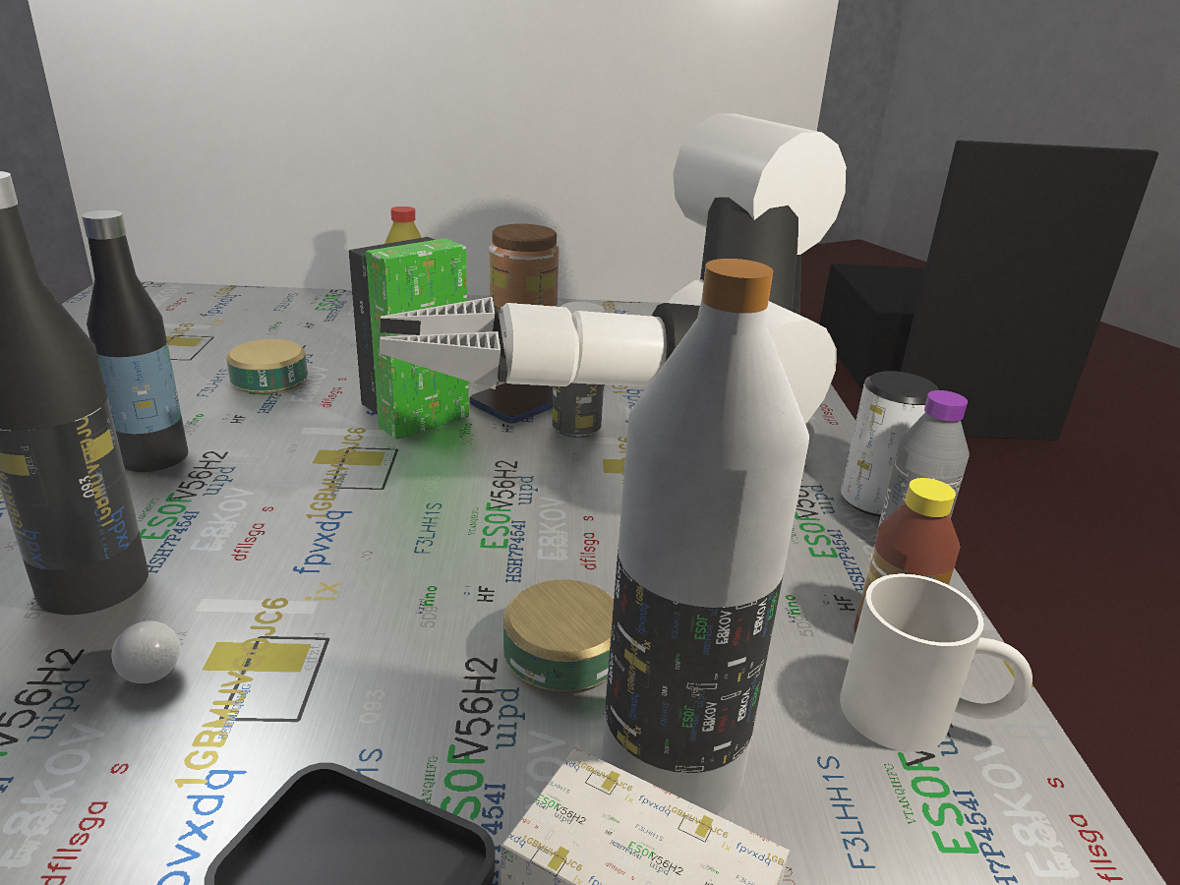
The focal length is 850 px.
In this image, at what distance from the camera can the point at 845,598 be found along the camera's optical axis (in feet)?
2.23

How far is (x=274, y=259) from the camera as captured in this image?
49.52 inches

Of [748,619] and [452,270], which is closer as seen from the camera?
[748,619]

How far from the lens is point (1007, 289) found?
2424 mm

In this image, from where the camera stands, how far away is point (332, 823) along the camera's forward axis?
0.47 metres

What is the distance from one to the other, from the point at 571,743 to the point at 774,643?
179 millimetres

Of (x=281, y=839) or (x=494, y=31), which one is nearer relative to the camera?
(x=281, y=839)

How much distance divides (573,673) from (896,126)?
4595 mm

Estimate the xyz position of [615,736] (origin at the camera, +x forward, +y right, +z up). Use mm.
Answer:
(487, 14, -168)

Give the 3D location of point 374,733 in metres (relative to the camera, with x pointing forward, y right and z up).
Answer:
(0.533, -0.135, -0.182)

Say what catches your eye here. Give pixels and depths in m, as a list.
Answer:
- bottle (132, 352): 0.741 m

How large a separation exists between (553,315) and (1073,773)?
0.46m

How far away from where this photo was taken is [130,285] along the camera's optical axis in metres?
0.73

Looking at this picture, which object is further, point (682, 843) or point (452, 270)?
point (452, 270)

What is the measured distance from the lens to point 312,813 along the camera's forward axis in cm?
47.6

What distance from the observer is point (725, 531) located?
0.39 meters

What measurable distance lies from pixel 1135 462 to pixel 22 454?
9.300 feet

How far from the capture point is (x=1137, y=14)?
3.38m
